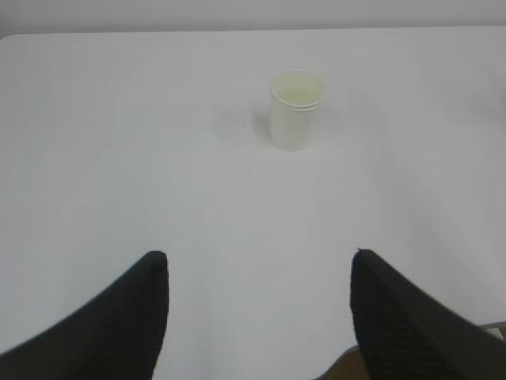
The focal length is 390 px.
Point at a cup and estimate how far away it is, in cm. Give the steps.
Position in the image: (297, 91)
Endpoints: (296, 151), (298, 71)
Size in pixels = √((298 − 296)² + (151 − 71)²) = 80 px
Actual size ≈ 10.5 cm
Depth = focal length × actual size / size in pixels = 390 × 10.5 / 80 = 51.2 cm
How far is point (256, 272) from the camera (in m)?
0.41
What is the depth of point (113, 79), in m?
0.61
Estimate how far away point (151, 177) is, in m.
0.49
